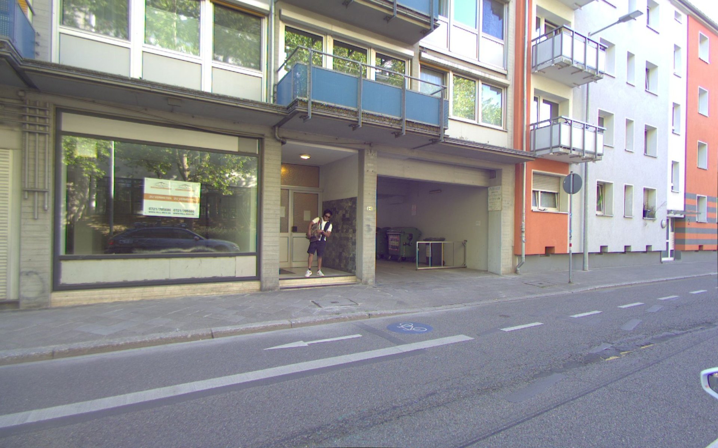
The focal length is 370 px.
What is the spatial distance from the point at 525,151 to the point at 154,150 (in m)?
9.98

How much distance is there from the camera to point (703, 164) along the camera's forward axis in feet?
66.1

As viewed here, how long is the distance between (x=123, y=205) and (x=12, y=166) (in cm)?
1397

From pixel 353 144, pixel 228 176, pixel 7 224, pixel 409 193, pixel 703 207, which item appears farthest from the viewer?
pixel 703 207

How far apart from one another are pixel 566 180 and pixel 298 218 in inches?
321

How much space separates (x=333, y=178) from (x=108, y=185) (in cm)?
1210

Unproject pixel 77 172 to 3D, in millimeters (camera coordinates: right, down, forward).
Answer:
(-8237, -1520, 10655)

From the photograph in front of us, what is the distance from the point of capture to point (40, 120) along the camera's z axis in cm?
620

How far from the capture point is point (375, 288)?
28.7 ft

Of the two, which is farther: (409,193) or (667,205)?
(667,205)

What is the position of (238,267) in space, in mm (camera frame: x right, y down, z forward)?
(-2684, 857, 8000)

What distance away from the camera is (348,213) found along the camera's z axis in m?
10.1

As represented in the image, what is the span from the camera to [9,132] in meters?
6.11

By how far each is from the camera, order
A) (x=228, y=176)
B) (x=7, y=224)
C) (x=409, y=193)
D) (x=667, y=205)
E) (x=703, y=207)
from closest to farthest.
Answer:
(x=7, y=224) → (x=228, y=176) → (x=409, y=193) → (x=667, y=205) → (x=703, y=207)

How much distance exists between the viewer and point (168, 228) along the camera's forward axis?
1967cm

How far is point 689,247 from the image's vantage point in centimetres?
1973

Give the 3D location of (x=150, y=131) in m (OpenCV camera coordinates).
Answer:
(-4.09, -1.77, 7.13)

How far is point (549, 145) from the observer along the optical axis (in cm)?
1174

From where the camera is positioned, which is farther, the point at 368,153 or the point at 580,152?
the point at 580,152

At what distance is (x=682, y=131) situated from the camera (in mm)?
18761

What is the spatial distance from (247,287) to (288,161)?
4465 mm

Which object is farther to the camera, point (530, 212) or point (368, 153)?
point (530, 212)

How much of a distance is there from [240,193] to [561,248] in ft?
37.2
